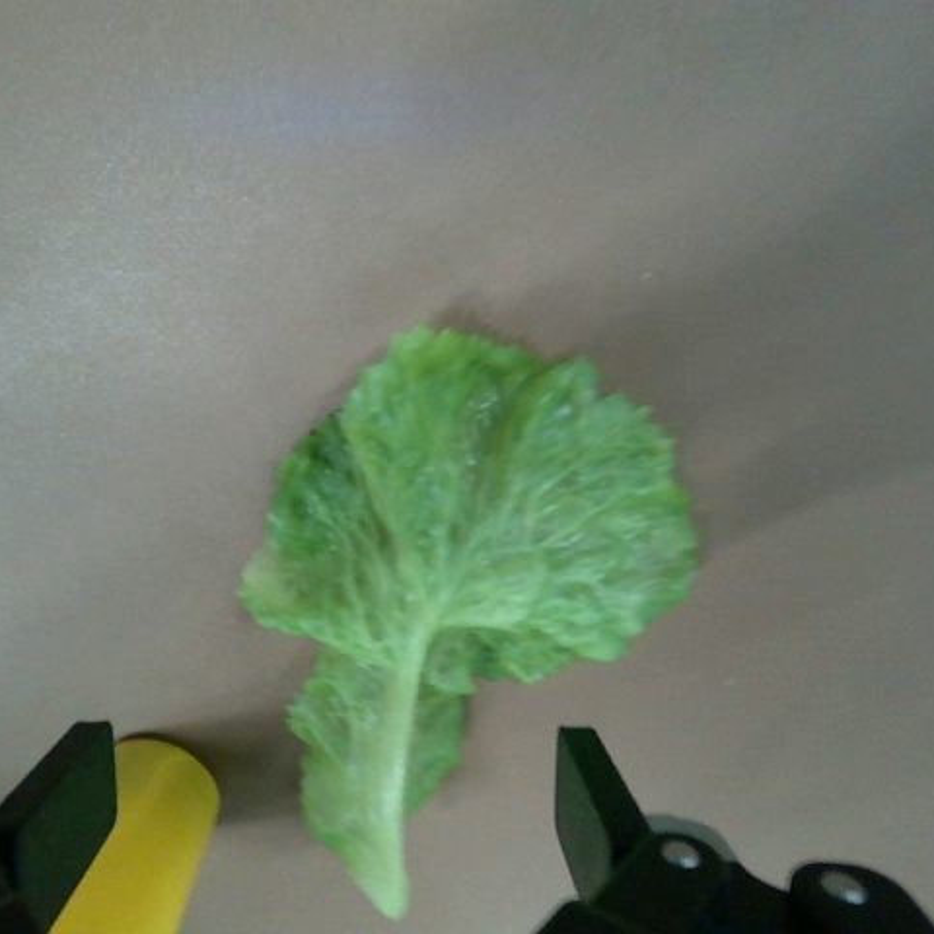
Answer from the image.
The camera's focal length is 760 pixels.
Query: Suppose the frame were flipped horizontally; would the yellow squeeze bottle located at column 152, row 839 then be leftward of the ruffled green lettuce leaf?
(A) no
(B) yes
Result: A
Query: If the image were spun half a turn in its own plane, would the yellow squeeze bottle located at column 152, row 839 lie to the left or right of the ruffled green lettuce leaf?
(A) right
(B) left
Result: A
